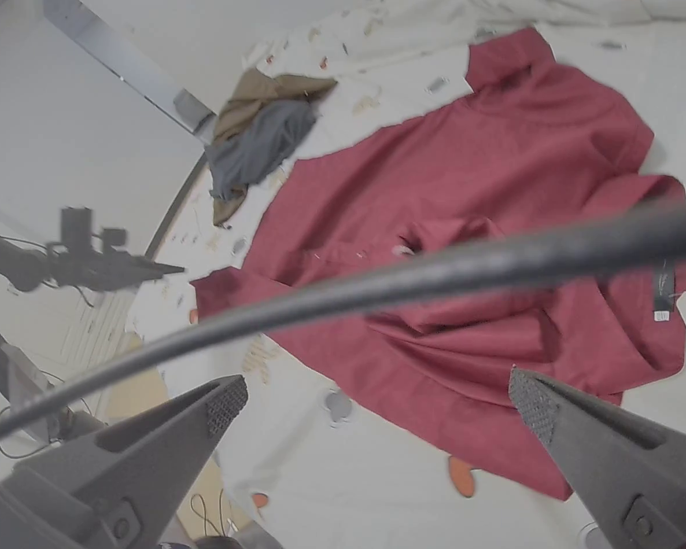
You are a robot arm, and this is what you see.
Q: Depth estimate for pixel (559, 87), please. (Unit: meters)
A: 0.242m
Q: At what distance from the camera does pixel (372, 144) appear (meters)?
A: 0.424m
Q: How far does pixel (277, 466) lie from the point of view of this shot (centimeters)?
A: 33.3cm
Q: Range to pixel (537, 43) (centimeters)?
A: 24.5cm
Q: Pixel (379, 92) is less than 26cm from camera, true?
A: No
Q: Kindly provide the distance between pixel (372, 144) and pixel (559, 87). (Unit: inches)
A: 10.7in
